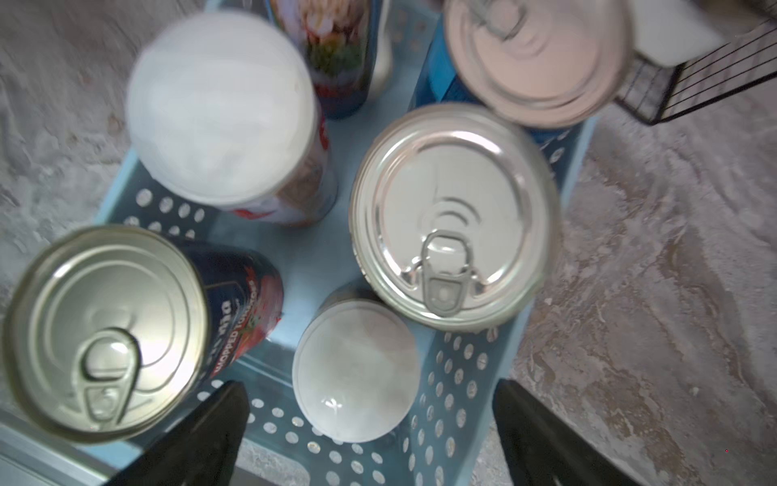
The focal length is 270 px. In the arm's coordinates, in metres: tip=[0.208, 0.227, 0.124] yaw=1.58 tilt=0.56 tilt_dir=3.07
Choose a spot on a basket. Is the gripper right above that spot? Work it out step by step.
Basket: pixel (458, 379)
Where the gripper would land: (370, 356)
Offset right in the picture: about 0.053 m
Offset up in the picture: about -0.019 m
Picture right, in the arm's axes = (cos(yaw), sin(yaw)) = (cos(1.58), sin(1.58)) = (-0.009, 1.000)
Picture up, in the arm's axes = (-sin(yaw), cos(yaw)) = (-1.000, -0.009)
Move = offset right * picture right + offset up * picture up = 0.053 * (-0.009, 1.000) + (-0.019) * (-1.000, -0.009) = (0.019, 0.053) m
Target = tip + move = (0.208, 0.227) + (0.019, 0.053) = (0.227, 0.280) m
Distance to move = sqrt(0.019^2 + 0.053^2) = 0.056 m
Lined up (within 0.02 m)? 0.056 >= 0.02, so no
